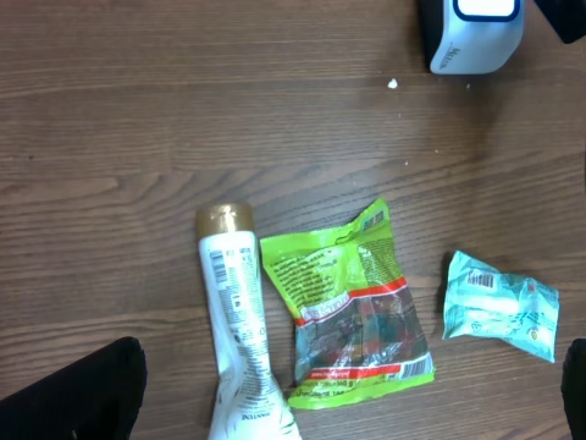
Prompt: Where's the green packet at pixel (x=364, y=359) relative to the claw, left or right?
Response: Right

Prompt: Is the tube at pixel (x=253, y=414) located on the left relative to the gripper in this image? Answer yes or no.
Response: Yes

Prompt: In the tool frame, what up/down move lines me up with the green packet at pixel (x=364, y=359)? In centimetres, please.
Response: Down: 18.5 cm

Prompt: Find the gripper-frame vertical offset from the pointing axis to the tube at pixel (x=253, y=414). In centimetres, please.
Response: Down: 19.6 cm

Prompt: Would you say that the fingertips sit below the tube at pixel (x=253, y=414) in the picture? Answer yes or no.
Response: No

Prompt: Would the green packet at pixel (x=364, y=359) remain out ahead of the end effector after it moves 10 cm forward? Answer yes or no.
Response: Yes

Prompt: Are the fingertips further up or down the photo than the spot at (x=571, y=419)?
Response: Up

